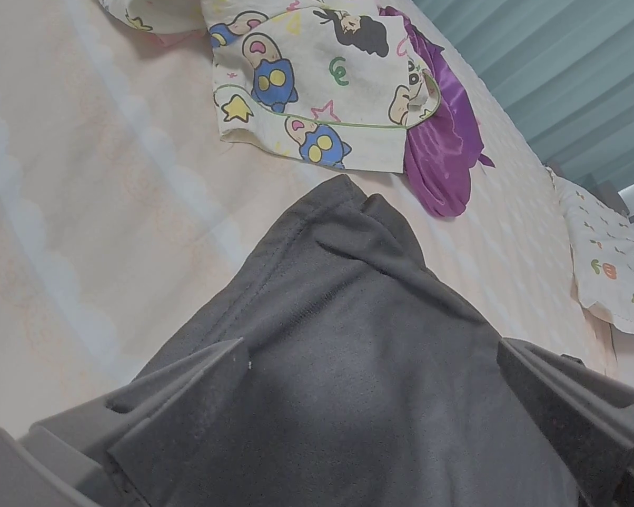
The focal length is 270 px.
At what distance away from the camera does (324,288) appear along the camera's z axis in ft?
0.50

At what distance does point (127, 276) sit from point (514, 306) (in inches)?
14.20

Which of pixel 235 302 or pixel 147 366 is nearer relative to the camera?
pixel 147 366

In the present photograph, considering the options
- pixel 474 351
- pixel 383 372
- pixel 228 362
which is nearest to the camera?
pixel 228 362

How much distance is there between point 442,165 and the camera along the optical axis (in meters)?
0.22

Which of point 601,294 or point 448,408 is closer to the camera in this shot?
point 448,408

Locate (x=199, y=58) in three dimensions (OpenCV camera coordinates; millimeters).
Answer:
(-93, -137, 165)

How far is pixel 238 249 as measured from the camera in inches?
5.69

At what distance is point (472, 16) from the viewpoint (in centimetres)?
84.2

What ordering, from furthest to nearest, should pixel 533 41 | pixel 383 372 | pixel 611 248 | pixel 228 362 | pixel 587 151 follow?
1. pixel 587 151
2. pixel 533 41
3. pixel 611 248
4. pixel 383 372
5. pixel 228 362

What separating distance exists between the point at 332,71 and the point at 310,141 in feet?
0.18

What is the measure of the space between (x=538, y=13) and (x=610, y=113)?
0.60m

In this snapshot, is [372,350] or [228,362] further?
[372,350]

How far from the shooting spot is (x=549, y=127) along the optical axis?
3.089 feet

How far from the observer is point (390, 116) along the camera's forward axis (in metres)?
0.20

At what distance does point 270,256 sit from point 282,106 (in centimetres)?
11.4

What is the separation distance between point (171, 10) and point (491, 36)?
1.43 m

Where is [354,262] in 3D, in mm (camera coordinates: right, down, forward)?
(22, 6, 167)

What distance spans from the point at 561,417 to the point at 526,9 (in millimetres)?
1524

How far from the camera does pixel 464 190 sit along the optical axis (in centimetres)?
22.8

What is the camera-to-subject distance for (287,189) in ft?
0.56

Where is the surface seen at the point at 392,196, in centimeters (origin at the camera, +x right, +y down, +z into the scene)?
(6.3, -4.9, 22.2)

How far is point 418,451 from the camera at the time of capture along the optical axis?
140mm
